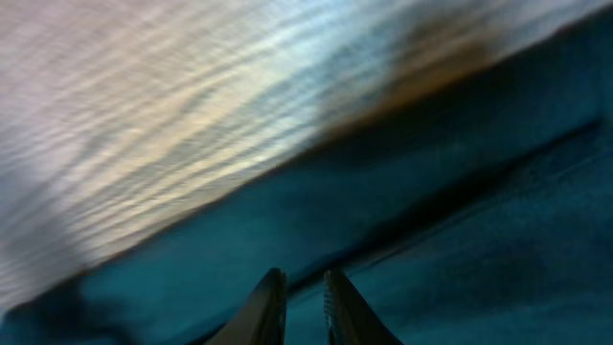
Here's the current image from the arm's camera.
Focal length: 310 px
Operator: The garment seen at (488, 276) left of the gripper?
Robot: No.
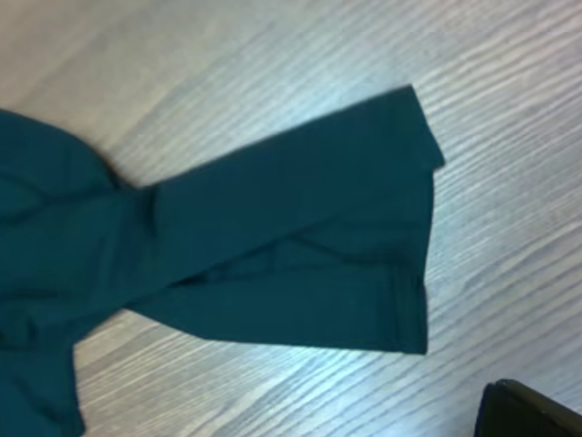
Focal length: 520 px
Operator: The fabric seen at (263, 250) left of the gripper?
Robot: No.
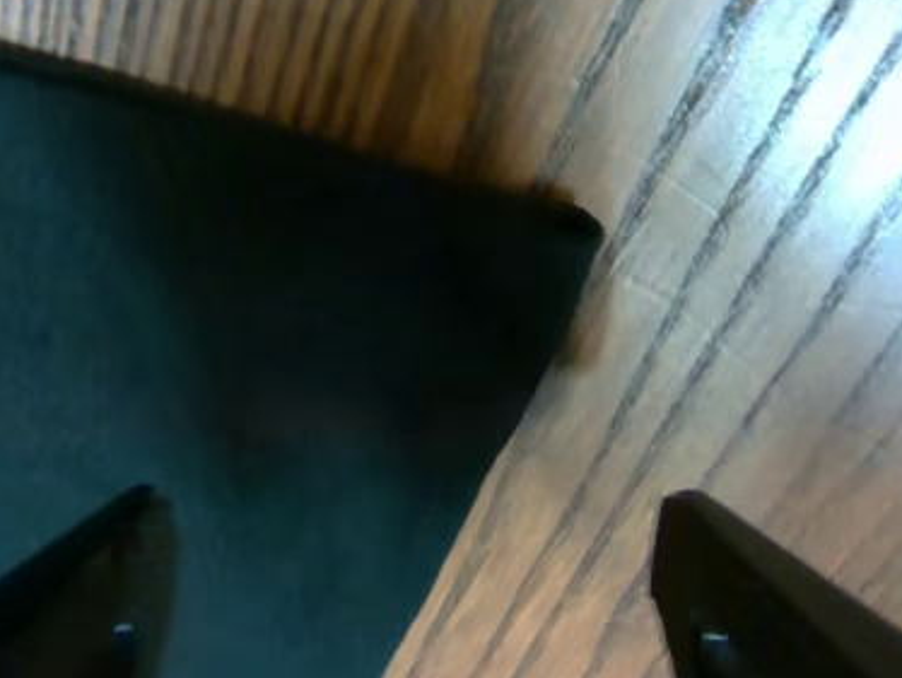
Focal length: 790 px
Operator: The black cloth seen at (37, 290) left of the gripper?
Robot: Yes.
